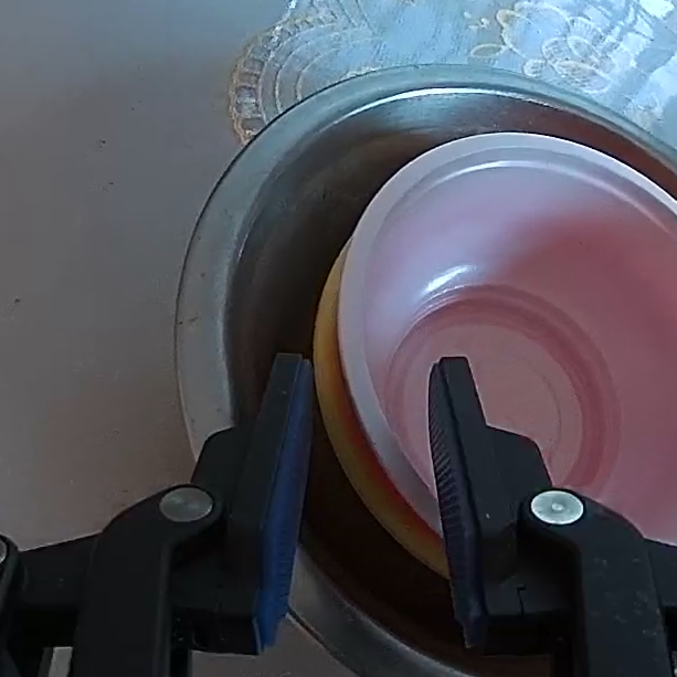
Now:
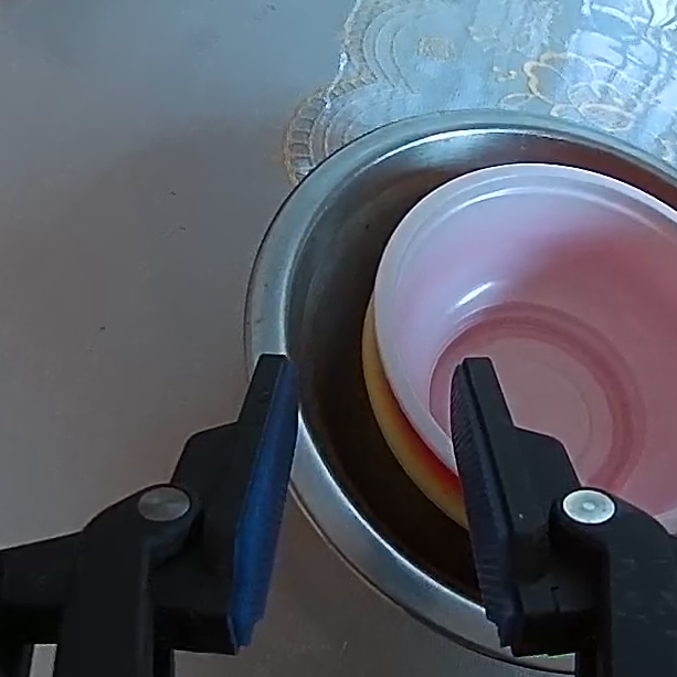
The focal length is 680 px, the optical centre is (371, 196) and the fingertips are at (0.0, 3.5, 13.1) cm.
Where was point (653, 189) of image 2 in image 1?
[647, 169]
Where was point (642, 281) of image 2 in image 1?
[628, 270]
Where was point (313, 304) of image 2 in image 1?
[259, 281]
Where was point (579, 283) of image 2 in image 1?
[560, 268]
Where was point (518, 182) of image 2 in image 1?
[504, 155]
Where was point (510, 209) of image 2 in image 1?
[494, 184]
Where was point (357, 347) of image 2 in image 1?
[308, 332]
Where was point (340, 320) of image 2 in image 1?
[288, 301]
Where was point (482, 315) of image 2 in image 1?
[452, 299]
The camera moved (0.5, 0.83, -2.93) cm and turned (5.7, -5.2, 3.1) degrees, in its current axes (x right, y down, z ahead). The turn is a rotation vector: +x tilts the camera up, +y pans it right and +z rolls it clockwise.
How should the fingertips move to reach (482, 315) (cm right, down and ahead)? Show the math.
In image 1: (452, 299)
Lens distortion: small
With the camera's turn undone = (452, 299) rotated by (-5.7, 5.2, -3.1) degrees = (525, 365)
Shift in y = 365 - 315 = 50 px
Pixels from centre = 365 - 196 = 169 px
Depth = (focal length × move down - pixels from centre × move ahead) / shift = (680 × 0.83 - 169 × (-2.93)) / 50 = (564.4 - (-495.17)) / 50 = 1059.57 / 50 = 21.2 cm
Right of the camera = (x - centre x) × depth / focal length = (482 - 371) × 21.2 / 680 = 3.5 cm
Down from the camera = (y - centre y) × depth / focal length = (315 - 196) × 21.2 / 680 = 3.7 cm
From the fingertips = (right, down, depth) - fingertips = (3.5, 3.7, 21.2) - (0.0, 3.5, 13.1) = (3.5, 0.2, 8.1) cm
Is that point where the fingertips would close? no
